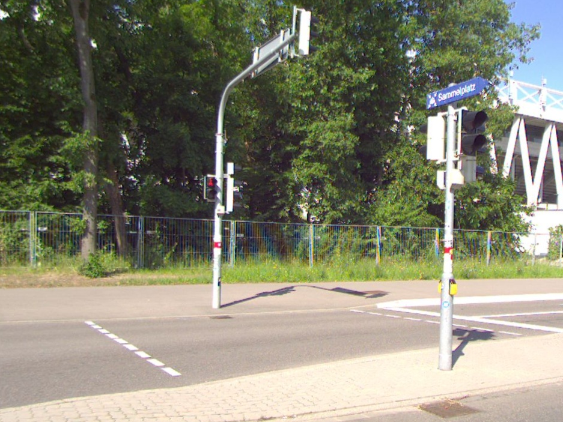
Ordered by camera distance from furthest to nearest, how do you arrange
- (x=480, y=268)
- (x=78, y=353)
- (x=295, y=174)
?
1. (x=295, y=174)
2. (x=480, y=268)
3. (x=78, y=353)

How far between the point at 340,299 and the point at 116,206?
438 inches

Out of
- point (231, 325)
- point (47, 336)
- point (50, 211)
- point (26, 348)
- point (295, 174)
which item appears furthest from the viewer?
point (295, 174)

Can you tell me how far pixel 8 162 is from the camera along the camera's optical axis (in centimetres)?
2236

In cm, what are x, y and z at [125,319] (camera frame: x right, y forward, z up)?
(-305, 1178, -207)

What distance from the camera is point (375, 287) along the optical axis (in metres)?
18.0

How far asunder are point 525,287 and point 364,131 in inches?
689

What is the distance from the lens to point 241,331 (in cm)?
1030

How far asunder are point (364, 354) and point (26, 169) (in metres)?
17.8

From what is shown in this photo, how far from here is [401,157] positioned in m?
31.1

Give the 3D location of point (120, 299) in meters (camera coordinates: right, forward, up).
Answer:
(-3.91, 14.67, -2.10)

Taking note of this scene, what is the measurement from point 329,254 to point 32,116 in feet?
39.5

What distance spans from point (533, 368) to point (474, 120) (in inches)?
120

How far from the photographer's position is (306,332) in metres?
10.1

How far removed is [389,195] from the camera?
29570 millimetres

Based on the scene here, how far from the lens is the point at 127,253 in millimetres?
21896

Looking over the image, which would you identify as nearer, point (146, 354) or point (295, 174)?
point (146, 354)

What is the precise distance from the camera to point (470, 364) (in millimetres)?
7215

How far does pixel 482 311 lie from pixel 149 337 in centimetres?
789

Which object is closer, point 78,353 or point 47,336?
point 78,353

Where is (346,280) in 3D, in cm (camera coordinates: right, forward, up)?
(223, 1975, -226)

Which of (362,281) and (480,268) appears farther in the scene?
(480,268)

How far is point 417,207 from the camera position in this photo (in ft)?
99.4
